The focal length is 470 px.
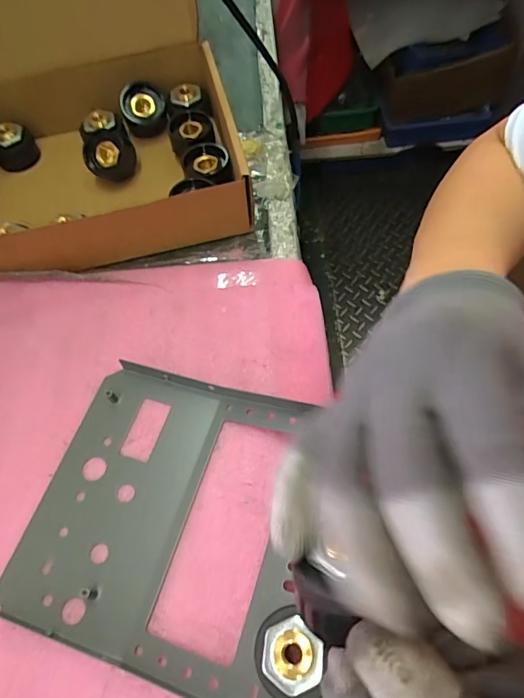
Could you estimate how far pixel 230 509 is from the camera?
0.883 ft

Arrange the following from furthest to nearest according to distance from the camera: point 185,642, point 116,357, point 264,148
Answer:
point 264,148 > point 116,357 > point 185,642

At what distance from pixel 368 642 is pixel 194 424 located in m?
0.18

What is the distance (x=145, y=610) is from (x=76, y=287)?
0.23m

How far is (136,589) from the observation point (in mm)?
253

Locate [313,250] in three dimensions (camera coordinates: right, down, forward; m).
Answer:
(0.149, -0.288, 1.376)

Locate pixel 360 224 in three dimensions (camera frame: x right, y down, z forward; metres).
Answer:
(0.290, -0.369, 1.392)

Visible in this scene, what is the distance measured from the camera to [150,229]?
1.150 ft

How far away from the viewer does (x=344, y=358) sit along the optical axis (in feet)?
3.87

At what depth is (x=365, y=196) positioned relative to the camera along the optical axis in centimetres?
154.7

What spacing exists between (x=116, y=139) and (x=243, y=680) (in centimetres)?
38.8

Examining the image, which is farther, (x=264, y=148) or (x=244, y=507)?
(x=264, y=148)

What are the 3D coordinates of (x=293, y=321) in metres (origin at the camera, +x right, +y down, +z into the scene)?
(0.022, -0.019, 0.329)

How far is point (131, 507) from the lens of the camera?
0.27 meters

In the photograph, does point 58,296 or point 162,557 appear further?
point 58,296

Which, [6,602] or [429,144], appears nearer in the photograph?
[6,602]

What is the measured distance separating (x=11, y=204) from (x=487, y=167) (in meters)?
0.39

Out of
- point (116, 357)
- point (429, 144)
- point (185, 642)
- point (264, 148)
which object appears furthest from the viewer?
point (429, 144)

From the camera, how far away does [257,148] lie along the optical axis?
42.5 cm

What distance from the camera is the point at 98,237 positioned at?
34.3 centimetres

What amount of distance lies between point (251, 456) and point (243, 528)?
0.04 meters

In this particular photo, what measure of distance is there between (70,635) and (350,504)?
187 millimetres

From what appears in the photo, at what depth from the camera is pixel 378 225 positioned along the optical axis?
4.532ft
